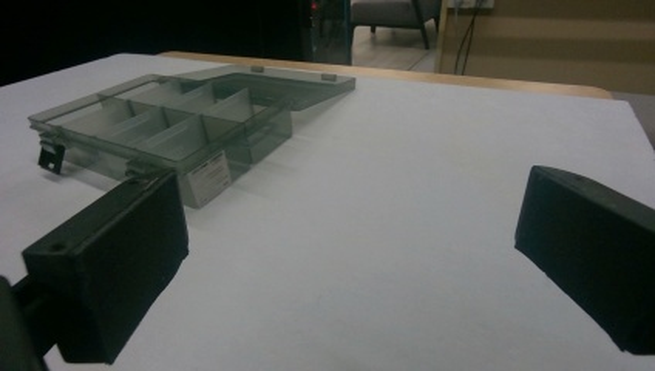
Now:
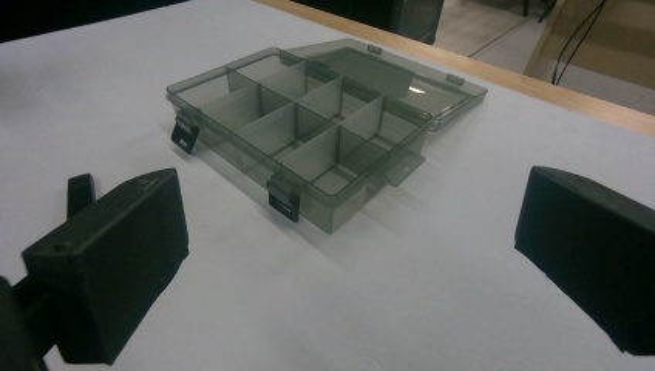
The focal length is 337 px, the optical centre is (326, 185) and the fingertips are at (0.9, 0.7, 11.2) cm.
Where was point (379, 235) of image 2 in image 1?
[248, 201]
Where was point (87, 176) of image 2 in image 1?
out of view
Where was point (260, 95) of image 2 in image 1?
[132, 110]
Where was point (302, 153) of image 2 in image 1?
[160, 139]
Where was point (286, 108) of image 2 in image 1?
[152, 112]
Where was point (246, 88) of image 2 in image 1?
[115, 106]
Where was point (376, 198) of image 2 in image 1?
[248, 174]
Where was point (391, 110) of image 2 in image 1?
[261, 103]
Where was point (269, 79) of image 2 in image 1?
[140, 95]
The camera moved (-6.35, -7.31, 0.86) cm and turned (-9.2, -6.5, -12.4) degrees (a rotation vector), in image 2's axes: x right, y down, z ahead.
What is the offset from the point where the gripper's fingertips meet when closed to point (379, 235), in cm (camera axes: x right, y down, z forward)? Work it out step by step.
In image 1: (248, 201)
Lens distortion: small
Without the rotation = (248, 201) rotated by (9.2, 6.5, 12.4) degrees = (291, 134)
Disparity in y = 134 - 235 = -101 px
Pixels from centre = 134 - 185 = -51 px
Depth = (focal length × move down - pixels from centre × move ahead) / disparity = (337 × (-7.31) - (-51) × 0.86) / (-101) = (-2463.47 - (-43.86)) / (-101) = -2419.61 / (-101) = 24.0 cm
Right of the camera = (x - centre x) × depth / focal length = (379 - 326) × 24.0 / 337 = 3.8 cm
Down from the camera = (y - centre y) × depth / focal length = (235 - 185) × 24.0 / 337 = 3.6 cm
Offset = (right, down, depth) - fingertips = (3.8, 3.6, 24.0) - (0.9, 0.7, 11.2) = (2.9, 2.9, 12.8) cm
Would closing now pinch that exact spot? no
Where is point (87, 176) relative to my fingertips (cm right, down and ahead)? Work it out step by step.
In image 1: out of view, so can't triangulate
Depth by eye ≈ 25.8 cm
Right of the camera ≈ -18.5 cm
Down from the camera ≈ -0.6 cm
Offset = (right, down, depth) - fingertips = (-18.5, -0.6, 25.8) - (0.9, 0.7, 11.2) = (-19.4, -1.3, 14.6) cm
Would closing now pinch that exact spot? no
